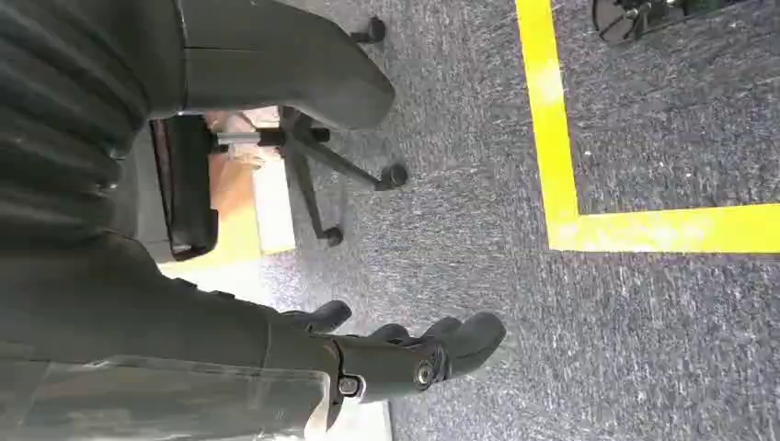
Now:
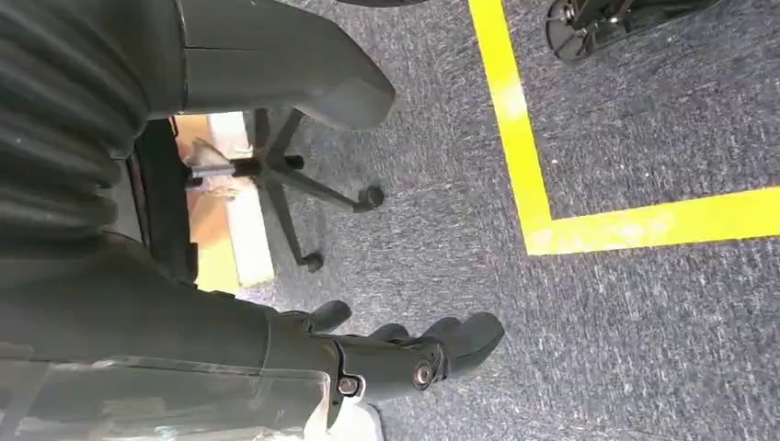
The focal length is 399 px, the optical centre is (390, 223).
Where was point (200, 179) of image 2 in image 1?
[226, 146]
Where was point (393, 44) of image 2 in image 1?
[428, 17]
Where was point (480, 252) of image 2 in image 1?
[501, 241]
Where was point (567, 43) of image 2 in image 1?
[614, 24]
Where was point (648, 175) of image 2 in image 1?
[689, 175]
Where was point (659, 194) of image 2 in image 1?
[699, 197]
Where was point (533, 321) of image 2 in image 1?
[548, 317]
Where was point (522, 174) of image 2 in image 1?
[552, 164]
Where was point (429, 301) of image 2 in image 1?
[444, 286]
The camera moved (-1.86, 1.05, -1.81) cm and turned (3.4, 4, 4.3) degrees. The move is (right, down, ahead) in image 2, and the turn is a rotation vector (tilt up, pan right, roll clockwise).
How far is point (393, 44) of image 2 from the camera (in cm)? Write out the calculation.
In image 1: (428, 17)
Lens distortion: small
With the camera's turn undone = (428, 17) rotated by (-3.4, -4, -4.3) degrees = (385, 45)
Parallax in x = 385 - 393 = -8 px, too small to triangulate
Depth by eye ≈ 94.4 cm
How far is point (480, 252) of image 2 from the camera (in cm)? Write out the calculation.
In image 1: (501, 241)
Lens distortion: small
With the camera's turn undone = (501, 241) rotated by (-3.4, -4, -4.3) degrees = (474, 257)
Parallax in x = 474 - 480 = -6 px, too small to triangulate
Depth by eye ≈ 87.7 cm
